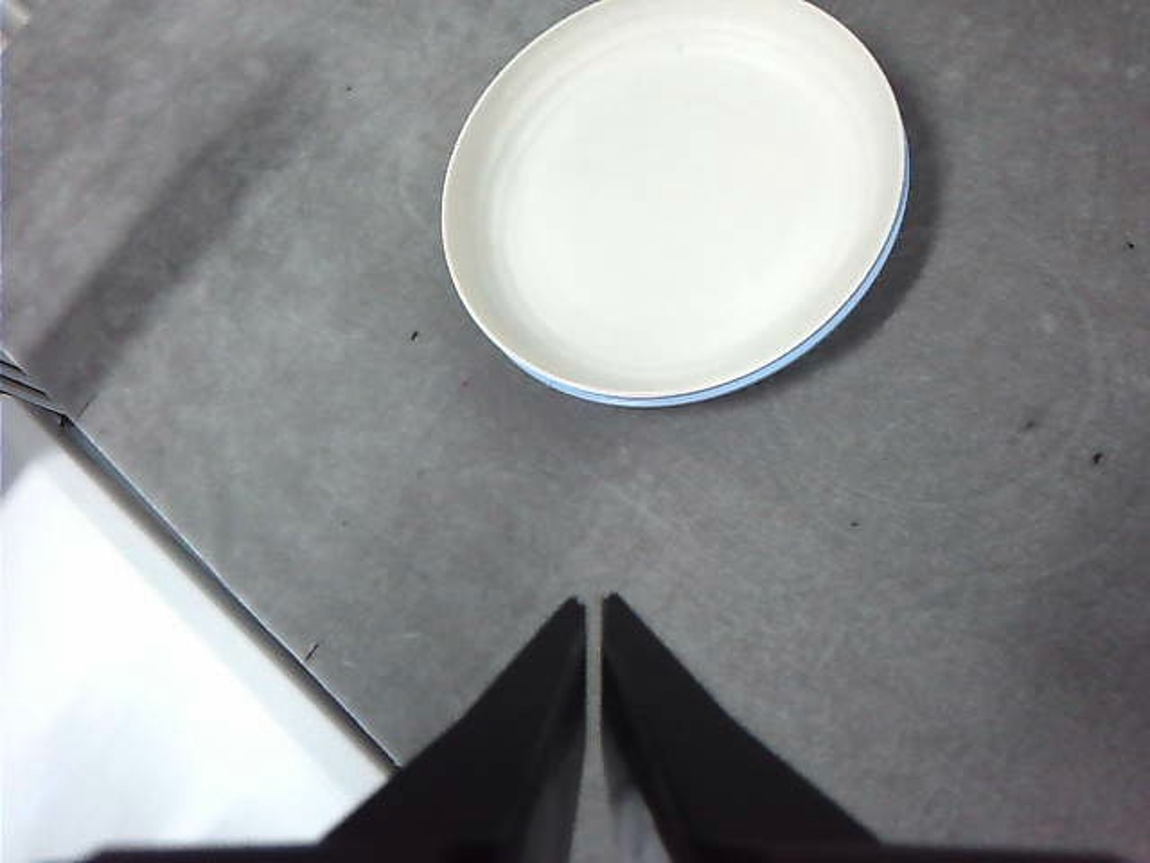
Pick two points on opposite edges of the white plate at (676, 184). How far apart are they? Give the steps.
Physical span ≈ 20.5 cm
Edges: (442, 203), (904, 203)
Span in the image = 904 − 442 = 462 px
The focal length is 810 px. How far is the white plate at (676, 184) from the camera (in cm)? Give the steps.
Distance = focal length × physical span / span in the image = 810 × 20.5 / 462 = 35.9 cm
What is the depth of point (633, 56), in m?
0.404
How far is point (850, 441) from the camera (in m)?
0.322
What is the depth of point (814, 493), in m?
0.320
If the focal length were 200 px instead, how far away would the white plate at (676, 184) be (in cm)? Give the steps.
Distance = focal length × physical span / span in the image = 200 × 20.5 / 462 = 8.9 cm
